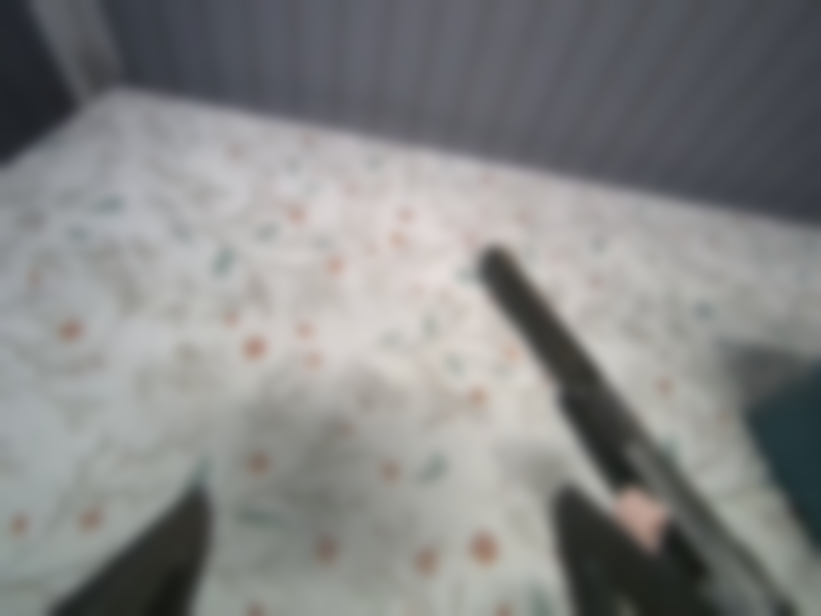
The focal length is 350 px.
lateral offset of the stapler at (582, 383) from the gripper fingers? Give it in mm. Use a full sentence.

Centering the tool tip on the stapler at (582, 383) calls for a sideways translation of 152 mm to the right.

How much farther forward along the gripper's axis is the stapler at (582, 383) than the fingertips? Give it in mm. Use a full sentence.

In the pointing direction, the distance still to close between the jaws and the stapler at (582, 383) is 143 mm.

